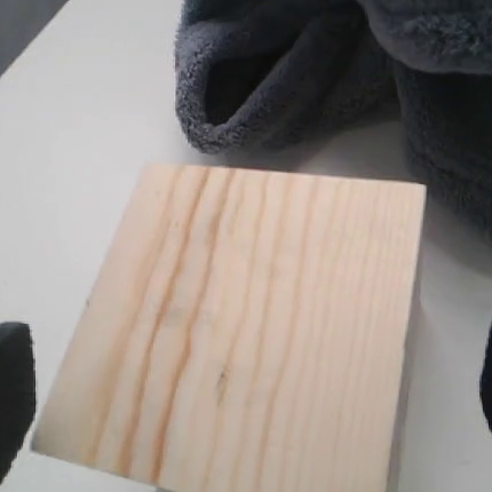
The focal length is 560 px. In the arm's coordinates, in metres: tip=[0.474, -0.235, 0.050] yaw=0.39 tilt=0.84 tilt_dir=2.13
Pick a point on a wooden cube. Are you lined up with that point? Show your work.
Wooden cube: pixel (256, 327)
Going straight down, the gripper lands at: (263, 384)
Offset right in the picture ≈ -0.002 m
Offset up in the picture ≈ 0.014 m
Picture right, in the arm's axes = (cos(yaw), sin(yaw)) = (cos(0.39), sin(0.39)) = (0.925, 0.380)
Picture up, in the arm's axes = (-sin(yaw), cos(yaw)) = (-0.380, 0.925)
Move = offset right × picture right + offset up × picture up = -0.002 × (0.925, 0.380) + 0.014 × (-0.380, 0.925) = (-0.007, 0.012) m
Goal = tip + move = (0.474, -0.235) + (-0.007, 0.012) = (0.467, -0.223) m
Length of the move = √((-0.007)² + 0.012²) = 0.014 m
Lined up (within 0.02 m)? 0.014 < 0.02, so yes
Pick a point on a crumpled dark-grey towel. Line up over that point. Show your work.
Crumpled dark-grey towel: pixel (427, 87)
Going straight down, the gripper lands at: (263, 384)
Offset right in the picture ≈ 0.051 m
Offset up in the picture ≈ 0.109 m
Picture right, in the arm's axes = (cos(yaw), sin(yaw)) = (cos(0.39), sin(0.39)) = (0.925, 0.380)
Picture up, in the arm's axes = (-sin(yaw), cos(yaw)) = (-0.380, 0.925)
Move = offset right × picture right + offset up × picture up = 0.051 × (0.925, 0.380) + 0.109 × (-0.380, 0.925) = (0.006, 0.120) m
Goal = tip + move = (0.474, -0.235) + (0.006, 0.120) = (0.480, -0.115) m
Length of the move = √(0.006² + 0.120²) = 0.120 m
Lined up already (within 0.02 m)? 0.120 ≥ 0.02, so no
